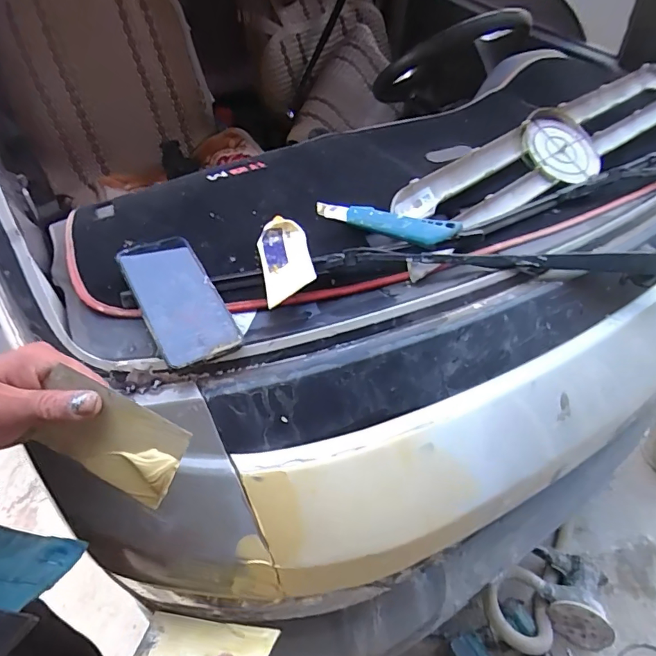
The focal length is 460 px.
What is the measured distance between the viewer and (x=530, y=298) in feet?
1.837

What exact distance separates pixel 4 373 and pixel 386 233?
40.9 centimetres

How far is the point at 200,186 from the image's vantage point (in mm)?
652

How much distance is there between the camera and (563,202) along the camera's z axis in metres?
0.673

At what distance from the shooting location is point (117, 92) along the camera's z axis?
1.250 metres

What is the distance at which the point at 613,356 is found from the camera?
2.051 feet

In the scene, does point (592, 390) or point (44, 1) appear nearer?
point (592, 390)

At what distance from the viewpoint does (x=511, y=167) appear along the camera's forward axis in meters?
0.696

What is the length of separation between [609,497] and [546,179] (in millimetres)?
1185

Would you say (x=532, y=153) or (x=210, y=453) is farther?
(x=532, y=153)

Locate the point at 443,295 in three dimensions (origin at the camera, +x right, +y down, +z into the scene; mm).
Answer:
(135, -39, 533)

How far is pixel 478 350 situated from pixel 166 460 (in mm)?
365

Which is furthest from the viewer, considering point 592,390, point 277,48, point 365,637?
point 277,48

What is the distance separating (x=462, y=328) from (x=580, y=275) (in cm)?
19.7

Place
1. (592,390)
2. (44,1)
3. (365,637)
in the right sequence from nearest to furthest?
(592,390), (365,637), (44,1)

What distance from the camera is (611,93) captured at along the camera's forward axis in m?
0.814

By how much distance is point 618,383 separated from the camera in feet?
2.039

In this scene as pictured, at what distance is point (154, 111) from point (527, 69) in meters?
0.984

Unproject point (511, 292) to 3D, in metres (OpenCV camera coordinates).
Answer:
(0.226, -0.044, 0.562)

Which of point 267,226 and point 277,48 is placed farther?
point 277,48

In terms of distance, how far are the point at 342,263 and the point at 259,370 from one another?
0.153 m

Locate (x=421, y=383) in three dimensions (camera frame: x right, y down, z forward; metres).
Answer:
(0.104, 0.062, 0.510)

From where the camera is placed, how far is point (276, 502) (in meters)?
0.453
